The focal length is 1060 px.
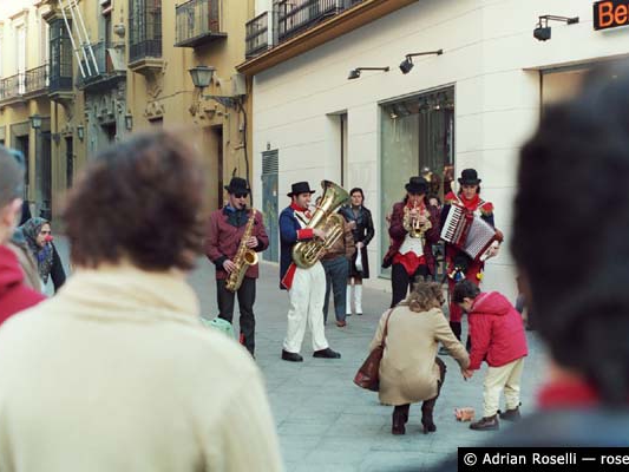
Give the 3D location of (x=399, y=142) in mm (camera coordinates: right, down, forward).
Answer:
(1392, -1537, 17368)

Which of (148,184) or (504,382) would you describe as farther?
(504,382)

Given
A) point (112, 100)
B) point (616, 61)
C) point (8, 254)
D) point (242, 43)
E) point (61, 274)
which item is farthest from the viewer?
point (112, 100)

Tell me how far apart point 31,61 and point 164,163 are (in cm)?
4460

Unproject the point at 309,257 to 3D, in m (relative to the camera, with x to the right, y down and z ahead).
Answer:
(-0.05, 0.22, 10.69)

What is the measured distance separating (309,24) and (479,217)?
34.8 feet

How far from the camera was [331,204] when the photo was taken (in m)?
11.1

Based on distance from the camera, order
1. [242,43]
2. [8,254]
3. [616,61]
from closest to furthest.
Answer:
[616,61]
[8,254]
[242,43]

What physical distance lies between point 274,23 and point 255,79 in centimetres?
211

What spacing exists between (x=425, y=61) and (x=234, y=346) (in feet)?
46.2

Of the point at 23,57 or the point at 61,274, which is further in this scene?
the point at 23,57

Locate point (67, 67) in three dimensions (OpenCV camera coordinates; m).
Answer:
(-9.18, -6.26, 39.52)

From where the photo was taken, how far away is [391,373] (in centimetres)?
741

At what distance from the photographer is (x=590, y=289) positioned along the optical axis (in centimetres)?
106

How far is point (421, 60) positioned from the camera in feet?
52.2

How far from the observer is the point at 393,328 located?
7.43 metres

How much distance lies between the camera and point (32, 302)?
294cm

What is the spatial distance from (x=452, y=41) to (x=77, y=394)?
530 inches

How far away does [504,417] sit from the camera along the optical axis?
772 centimetres

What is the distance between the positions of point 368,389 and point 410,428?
24.4 inches

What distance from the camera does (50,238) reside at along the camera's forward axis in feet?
32.3

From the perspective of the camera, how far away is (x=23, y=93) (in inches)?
1759
